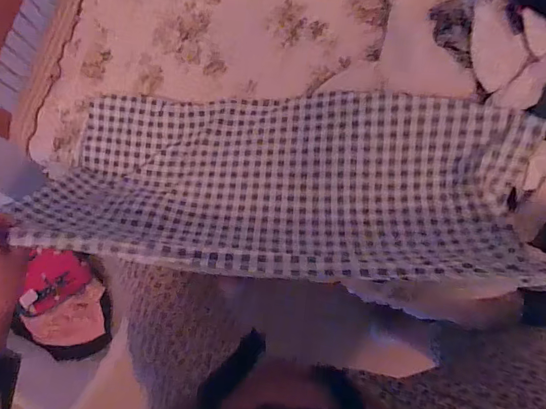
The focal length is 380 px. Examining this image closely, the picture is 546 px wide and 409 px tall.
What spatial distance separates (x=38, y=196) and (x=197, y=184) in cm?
23.8

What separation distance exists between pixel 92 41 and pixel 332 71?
421 mm

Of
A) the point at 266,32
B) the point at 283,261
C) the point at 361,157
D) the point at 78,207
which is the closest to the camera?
the point at 283,261

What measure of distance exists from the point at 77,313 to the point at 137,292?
45.6cm

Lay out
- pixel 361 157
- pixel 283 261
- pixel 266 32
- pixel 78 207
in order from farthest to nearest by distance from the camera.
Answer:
pixel 266 32, pixel 361 157, pixel 78 207, pixel 283 261

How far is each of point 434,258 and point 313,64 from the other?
0.374 metres

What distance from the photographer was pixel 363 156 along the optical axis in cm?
61.0

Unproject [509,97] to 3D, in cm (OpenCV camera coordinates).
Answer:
(32.2, -14.5, 57.6)

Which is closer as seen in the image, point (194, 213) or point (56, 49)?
point (194, 213)

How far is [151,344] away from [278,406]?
195mm

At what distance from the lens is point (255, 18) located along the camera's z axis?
68.4 cm

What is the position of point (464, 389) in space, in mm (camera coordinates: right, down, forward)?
(260, 255, 543)

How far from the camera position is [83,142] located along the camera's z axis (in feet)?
2.101

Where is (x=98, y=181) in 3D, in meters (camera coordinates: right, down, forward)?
(-0.296, -0.038, 0.624)

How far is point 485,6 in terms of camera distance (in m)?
0.557

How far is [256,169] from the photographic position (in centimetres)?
62.4

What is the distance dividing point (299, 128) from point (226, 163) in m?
0.129

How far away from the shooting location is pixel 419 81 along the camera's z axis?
62.5cm

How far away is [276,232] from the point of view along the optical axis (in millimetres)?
584

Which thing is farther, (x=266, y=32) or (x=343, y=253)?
(x=266, y=32)

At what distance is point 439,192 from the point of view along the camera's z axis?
60.5 centimetres

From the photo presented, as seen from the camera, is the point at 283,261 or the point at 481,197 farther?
the point at 481,197

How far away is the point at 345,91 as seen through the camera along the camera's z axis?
644 millimetres
